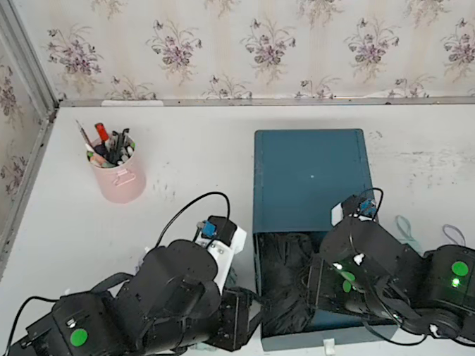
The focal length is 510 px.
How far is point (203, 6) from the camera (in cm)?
108.7
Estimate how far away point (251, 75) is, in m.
1.215
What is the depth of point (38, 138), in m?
1.213
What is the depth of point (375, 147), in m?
1.141
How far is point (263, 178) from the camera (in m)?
0.799
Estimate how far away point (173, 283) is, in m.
0.487
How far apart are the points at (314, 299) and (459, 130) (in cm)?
72.7
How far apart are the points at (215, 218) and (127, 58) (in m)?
0.684
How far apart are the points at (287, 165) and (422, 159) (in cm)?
42.5
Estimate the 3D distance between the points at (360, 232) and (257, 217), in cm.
27.6
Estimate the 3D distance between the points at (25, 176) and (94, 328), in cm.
80.0
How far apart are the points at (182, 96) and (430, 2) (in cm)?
60.7
